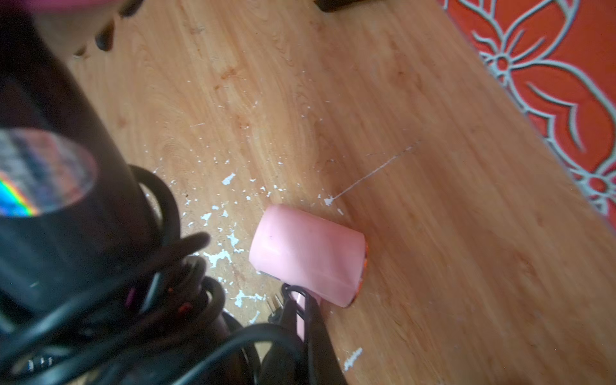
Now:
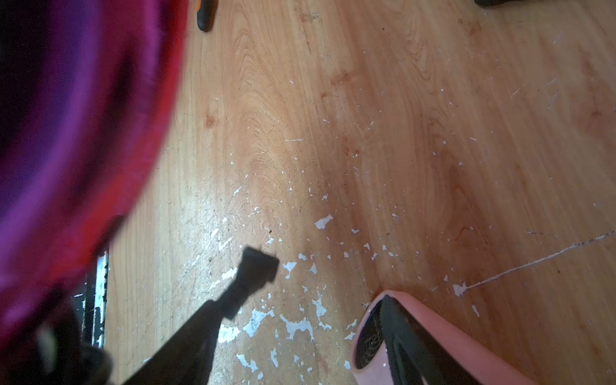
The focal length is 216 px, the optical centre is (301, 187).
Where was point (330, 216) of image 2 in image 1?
[233, 174]
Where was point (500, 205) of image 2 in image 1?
[348, 141]
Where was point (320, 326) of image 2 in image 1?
[235, 251]
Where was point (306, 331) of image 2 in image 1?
[225, 258]
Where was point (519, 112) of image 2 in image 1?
[355, 79]
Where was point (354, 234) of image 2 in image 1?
[252, 182]
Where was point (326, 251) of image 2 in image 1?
[233, 199]
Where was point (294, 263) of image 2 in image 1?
[209, 213]
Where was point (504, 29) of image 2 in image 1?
[340, 25]
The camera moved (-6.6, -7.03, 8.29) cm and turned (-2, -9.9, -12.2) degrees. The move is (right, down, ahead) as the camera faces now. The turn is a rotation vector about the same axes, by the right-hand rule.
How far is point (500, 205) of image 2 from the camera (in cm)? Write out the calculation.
In image 1: (348, 141)
Lens distortion: small
Corrected for the turn = (348, 141) rotated by (2, 9.9, 12.2) degrees = (400, 146)
Disparity in x = 400 − 500 = -100 px
Pixels from centre = 400 − 301 = 99 px
Depth = (focal length × move right − pixels from centre × move ahead) / disparity = (216 × (-6.6) − 99 × 8.29) / (-100) = (-1425.6 − 820.71) / (-100) = -2246.31 / (-100) = 22.5 cm
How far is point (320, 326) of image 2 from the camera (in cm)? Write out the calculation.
In image 1: (235, 251)
Lens distortion: small, but non-square pixels can throw off triangulation
Estimated depth ≈ 20.3 cm
